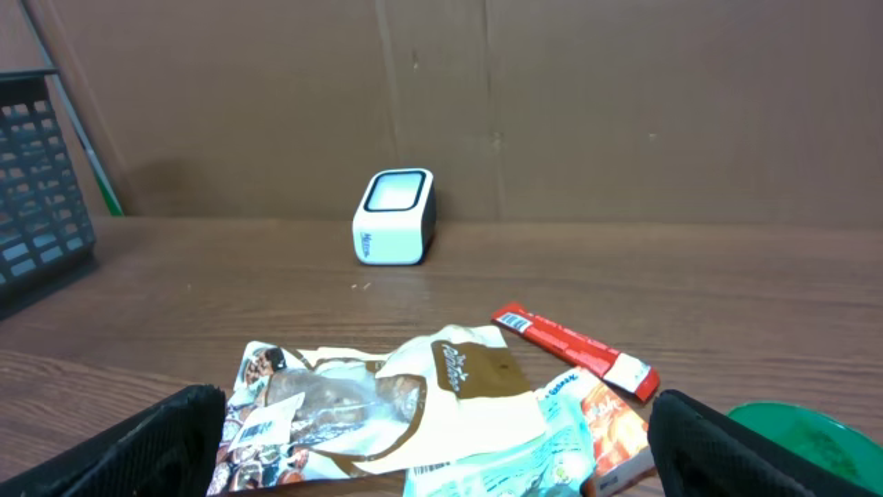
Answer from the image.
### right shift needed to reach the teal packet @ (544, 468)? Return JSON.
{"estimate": true}

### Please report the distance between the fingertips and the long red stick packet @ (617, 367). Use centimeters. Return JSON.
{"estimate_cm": 28.8}

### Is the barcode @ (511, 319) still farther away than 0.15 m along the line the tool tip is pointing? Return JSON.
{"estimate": true}

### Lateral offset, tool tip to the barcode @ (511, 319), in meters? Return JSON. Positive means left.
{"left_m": -0.067}

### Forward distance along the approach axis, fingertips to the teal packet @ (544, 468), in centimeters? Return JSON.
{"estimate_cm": 9.8}

